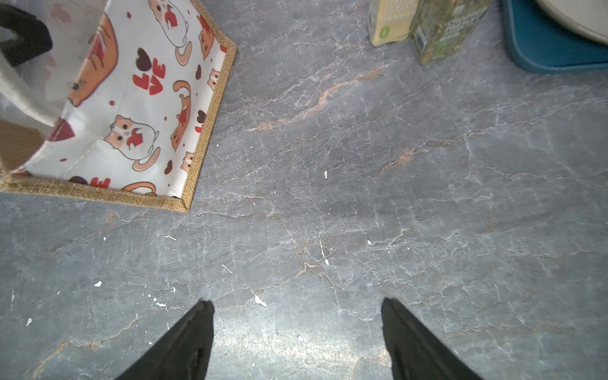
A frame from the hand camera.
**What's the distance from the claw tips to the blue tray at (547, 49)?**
32.6 centimeters.

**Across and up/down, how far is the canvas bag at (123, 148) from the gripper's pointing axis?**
It's 14.9 centimeters to the left and 3.7 centimeters up in the gripper's frame.

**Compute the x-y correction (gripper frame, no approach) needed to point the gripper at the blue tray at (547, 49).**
To center the blue tray at (547, 49) on the tool axis, the gripper moves 24.5 centimeters to the right and 10.9 centimeters up.

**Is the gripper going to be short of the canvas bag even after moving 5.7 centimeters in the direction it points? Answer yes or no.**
Yes

